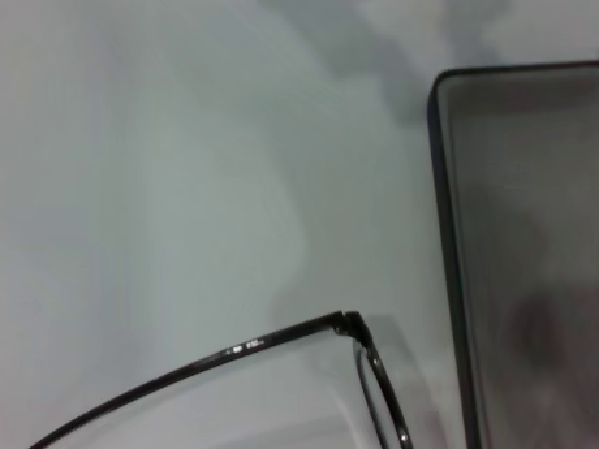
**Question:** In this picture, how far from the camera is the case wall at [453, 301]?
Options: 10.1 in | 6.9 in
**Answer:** 10.1 in

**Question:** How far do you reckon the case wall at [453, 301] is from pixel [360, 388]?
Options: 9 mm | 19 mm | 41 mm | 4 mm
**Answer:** 41 mm

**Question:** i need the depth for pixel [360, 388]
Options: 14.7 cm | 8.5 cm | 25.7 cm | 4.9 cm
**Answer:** 25.7 cm

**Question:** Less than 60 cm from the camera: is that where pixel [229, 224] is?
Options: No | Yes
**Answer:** Yes

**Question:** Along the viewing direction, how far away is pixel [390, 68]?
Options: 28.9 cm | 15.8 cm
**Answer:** 28.9 cm

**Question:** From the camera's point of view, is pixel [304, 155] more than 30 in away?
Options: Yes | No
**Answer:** No

